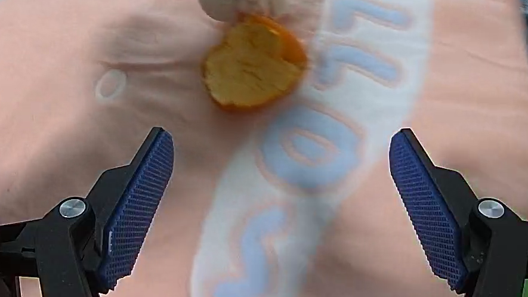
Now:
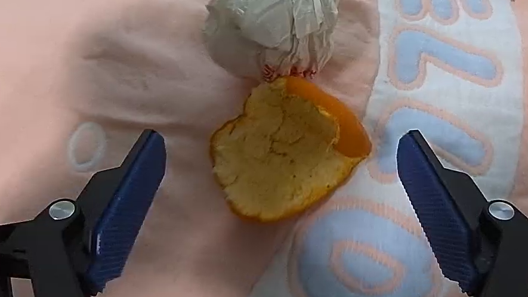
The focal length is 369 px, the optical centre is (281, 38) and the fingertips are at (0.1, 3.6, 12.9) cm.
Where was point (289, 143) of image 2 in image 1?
[255, 65]
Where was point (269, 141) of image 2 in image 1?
[241, 64]
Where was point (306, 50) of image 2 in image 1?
[265, 1]
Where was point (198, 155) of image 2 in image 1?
[192, 78]
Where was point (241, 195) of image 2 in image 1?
[222, 94]
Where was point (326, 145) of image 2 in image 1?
[280, 65]
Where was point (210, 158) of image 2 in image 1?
[201, 73]
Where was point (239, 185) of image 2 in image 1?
[220, 89]
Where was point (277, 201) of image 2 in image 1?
[246, 96]
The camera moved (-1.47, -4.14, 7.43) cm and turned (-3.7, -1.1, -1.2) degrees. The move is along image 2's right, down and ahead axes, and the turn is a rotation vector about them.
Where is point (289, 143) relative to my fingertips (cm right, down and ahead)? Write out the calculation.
Match in image 1: (255, 65)
Lens distortion: small
Corrected for the turn = (255, 65) rotated by (3.7, 1.1, 1.2) degrees = (262, 41)
Parallax in y = 41 - 143 = -102 px
Pixels from centre = 41 - 38 = 3 px
Depth = (focal length * move down - pixels from centre * move ahead) / parallax = (369 * (-4.14) - 3 * 7.43) / (-102) = (-1527.66 - 22.29) / (-102) = -1549.95 / (-102) = 15.2 cm
Right of the camera ≈ 0.4 cm
Down from the camera ≈ 4.5 cm
From the fingertips = (right, down, depth) - fingertips = (0.4, 4.5, 15.2) - (0.1, 3.6, 12.9) = (0.3, 0.9, 2.3) cm
Between the fingers? no
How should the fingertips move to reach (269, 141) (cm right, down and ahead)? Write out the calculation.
Match in image 1: (241, 64)
Lens distortion: small
Corrected for the turn = (241, 64) rotated by (3.7, 1.1, 1.2) degrees = (248, 39)
Parallax in y = 39 - 141 = -102 px
Pixels from centre = 39 - 38 = 1 px
Depth = (focal length * move down - pixels from centre * move ahead) / parallax = (369 * (-4.14) - 1 * 7.43) / (-102) = (-1527.66 - 7.43) / (-102) = -1535.09 / (-102) = 15.0 cm
Right of the camera ≈ -0.5 cm
Down from the camera ≈ 4.4 cm
From the fingertips = (right, down, depth) - fingertips = (-0.5, 4.4, 15.0) - (0.1, 3.6, 12.9) = (-0.6, 0.8, 2.1) cm
Between the fingers? no
